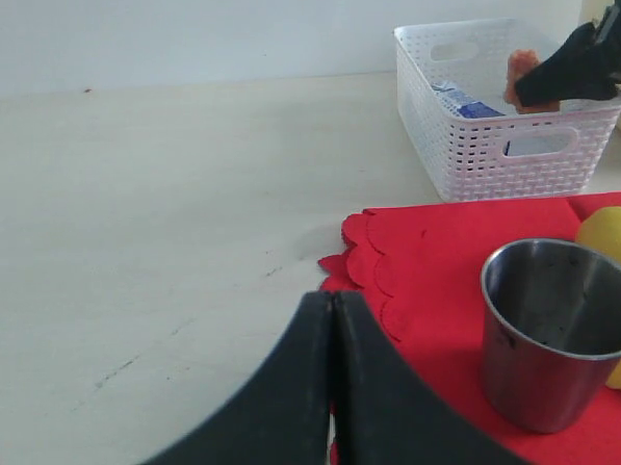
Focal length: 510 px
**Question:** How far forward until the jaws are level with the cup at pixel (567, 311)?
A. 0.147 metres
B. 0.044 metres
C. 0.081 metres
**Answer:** A

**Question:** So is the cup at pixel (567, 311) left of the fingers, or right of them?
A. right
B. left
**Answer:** A

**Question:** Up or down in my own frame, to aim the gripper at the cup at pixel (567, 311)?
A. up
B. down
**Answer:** B

